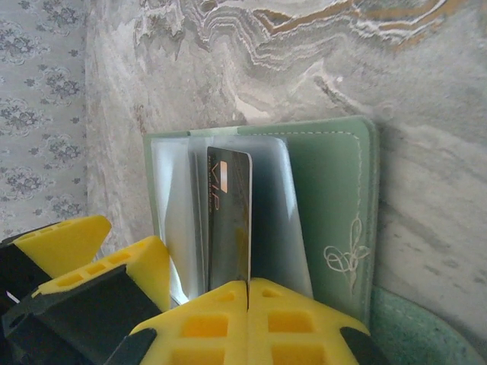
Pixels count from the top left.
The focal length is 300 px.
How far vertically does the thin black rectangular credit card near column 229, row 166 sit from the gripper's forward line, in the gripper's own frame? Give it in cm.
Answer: 3 cm up
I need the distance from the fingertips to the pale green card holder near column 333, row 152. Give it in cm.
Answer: about 5 cm
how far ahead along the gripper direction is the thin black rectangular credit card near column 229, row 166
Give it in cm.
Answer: about 2 cm
